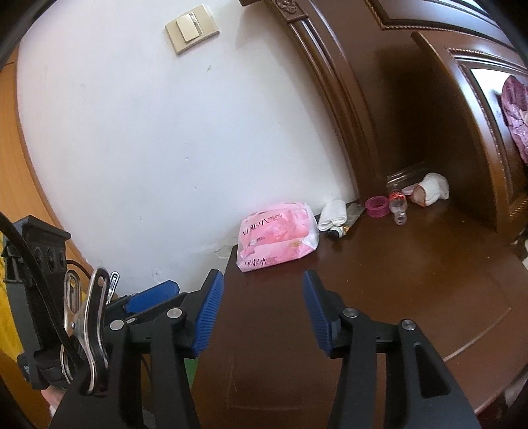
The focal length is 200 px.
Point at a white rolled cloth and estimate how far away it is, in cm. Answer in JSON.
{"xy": [333, 214], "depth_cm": 33.1}
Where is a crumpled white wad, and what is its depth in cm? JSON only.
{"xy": [430, 190], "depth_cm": 23.8}
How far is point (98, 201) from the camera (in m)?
0.423
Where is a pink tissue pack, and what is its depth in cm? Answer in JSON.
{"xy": [280, 235], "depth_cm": 31.6}
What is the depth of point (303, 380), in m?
0.153
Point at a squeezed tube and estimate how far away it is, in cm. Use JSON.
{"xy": [348, 219], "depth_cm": 32.5}
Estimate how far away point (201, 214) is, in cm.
42.2
